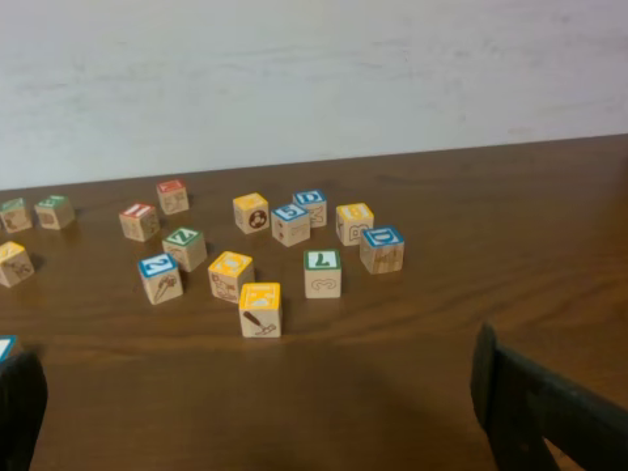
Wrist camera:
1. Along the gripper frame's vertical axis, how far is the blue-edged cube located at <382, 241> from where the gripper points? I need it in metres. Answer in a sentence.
For the arm to point straight at the blue-edged cube located at <382, 241>, its up/down shift in gripper coordinates is 0.091 m down.
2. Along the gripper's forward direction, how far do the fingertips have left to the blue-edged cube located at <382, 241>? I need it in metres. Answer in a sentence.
Depth-wise, along the approach, the blue-edged cube located at <382, 241> lies in front of the fingers by 0.268 m.
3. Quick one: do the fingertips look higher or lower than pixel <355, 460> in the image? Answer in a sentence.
In the image, the fingertips appear higher than pixel <355, 460>.
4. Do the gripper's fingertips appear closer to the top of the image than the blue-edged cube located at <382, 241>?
No.
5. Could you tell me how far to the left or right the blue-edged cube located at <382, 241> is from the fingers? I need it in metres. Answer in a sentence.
In the left-right direction, the blue-edged cube located at <382, 241> is displaced from the claw by 0.114 m right.
